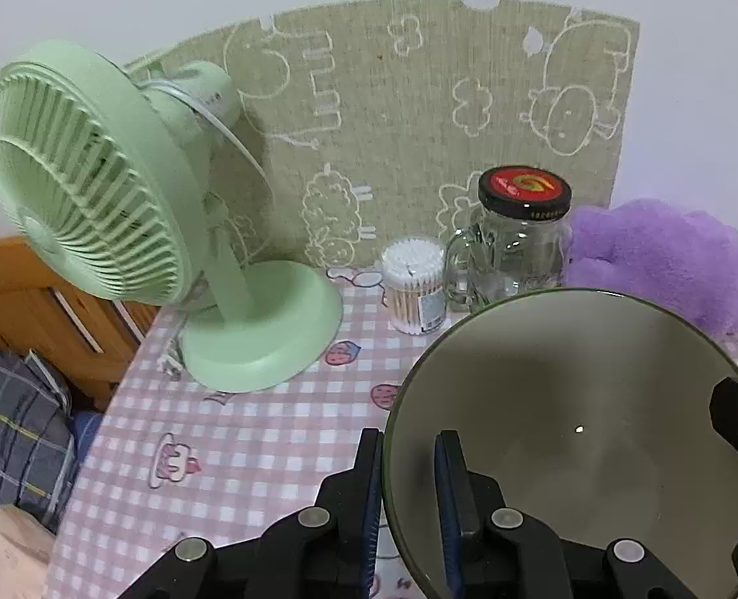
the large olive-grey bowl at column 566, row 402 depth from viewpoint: 148 millimetres
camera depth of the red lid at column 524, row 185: 275 millimetres
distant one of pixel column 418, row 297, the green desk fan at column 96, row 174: pixel column 418, row 297
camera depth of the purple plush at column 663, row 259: 289 millimetres
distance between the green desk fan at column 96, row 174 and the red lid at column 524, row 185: 276 millimetres
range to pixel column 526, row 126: 322 millimetres
